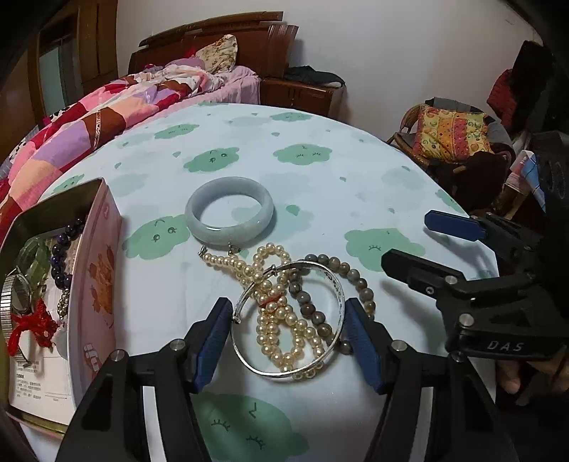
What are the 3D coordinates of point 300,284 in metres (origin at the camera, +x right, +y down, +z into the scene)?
(0.009, 0.026, 0.140)

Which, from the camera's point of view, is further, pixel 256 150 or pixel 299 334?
pixel 256 150

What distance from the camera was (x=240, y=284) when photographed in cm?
13.9

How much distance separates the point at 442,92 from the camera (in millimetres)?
1041

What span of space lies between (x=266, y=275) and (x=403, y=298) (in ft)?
0.321

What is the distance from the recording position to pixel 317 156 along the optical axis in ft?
0.794

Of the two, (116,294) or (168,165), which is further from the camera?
(168,165)

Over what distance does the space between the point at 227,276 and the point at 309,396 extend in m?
0.091

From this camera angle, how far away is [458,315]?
2.75 inches

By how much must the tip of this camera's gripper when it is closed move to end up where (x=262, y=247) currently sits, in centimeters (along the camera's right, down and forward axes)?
(-1.8, -3.3, 2.7)

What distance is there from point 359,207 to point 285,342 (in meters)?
0.137

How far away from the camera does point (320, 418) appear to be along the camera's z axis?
0.089m

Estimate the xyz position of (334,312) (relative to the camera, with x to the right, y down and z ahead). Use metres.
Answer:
(0.030, 0.042, 0.131)

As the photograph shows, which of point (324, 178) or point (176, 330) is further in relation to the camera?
point (324, 178)

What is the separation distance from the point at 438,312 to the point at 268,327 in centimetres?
12.3

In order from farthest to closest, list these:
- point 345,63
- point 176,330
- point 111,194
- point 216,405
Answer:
point 345,63
point 111,194
point 176,330
point 216,405

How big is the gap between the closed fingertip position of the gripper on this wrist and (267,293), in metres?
0.013

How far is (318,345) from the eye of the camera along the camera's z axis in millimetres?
114

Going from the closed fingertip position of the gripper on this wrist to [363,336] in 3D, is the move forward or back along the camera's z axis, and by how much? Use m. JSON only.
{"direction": "back", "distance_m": 0.047}

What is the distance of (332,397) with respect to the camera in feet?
0.320

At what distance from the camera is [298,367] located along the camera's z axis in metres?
0.108

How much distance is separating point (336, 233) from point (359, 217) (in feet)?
0.102

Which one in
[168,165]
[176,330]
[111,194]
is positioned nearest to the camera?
[176,330]

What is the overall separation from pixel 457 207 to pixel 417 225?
3.94 inches

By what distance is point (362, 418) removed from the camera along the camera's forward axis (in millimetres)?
88

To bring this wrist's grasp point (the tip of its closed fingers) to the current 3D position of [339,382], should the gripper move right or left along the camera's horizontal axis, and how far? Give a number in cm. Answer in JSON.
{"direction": "right", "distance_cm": 3.0}

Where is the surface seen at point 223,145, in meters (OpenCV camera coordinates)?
(-0.080, -0.125, 0.245)
